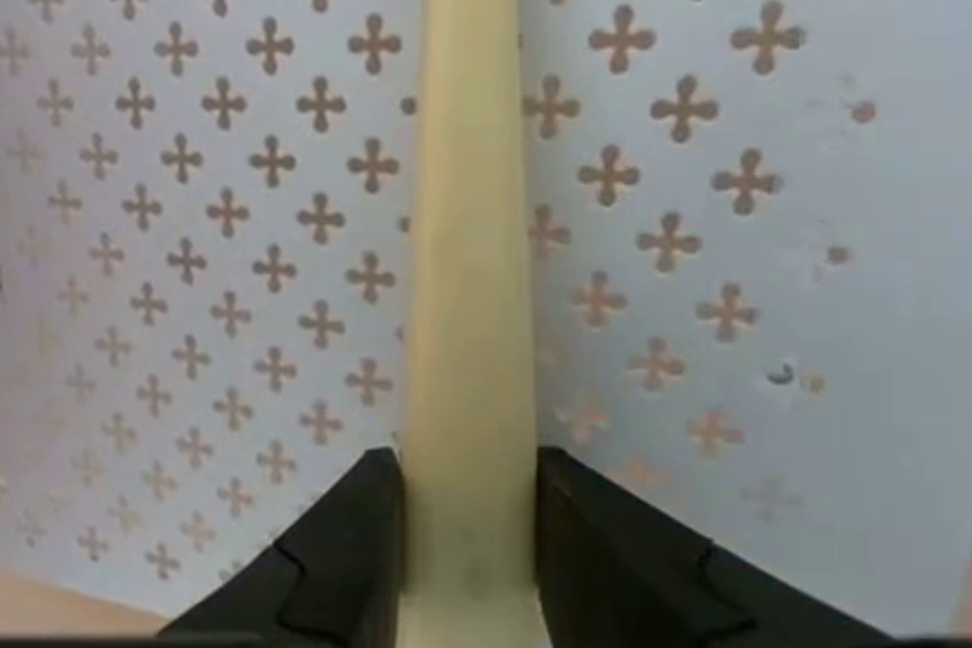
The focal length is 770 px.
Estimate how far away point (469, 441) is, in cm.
9.4
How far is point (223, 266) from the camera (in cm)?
11.2
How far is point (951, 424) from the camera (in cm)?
8.4
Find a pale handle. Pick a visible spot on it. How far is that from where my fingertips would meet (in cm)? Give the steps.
Where the fingertips would meet: pixel (460, 481), depth ≈ 10.9 cm
Pale handle: pixel (469, 618), depth ≈ 9.9 cm
Forward = object depth - fingertip depth = 9.9 - 10.9 = -1.0 cm
Right of the fingertips ≈ 0.0 cm
Down from the fingertips ≈ 1.6 cm
Straight-line distance = √(forward² + right² + down²) = √((-1.0)² + 0.0² + 1.6²) = 1.9 cm
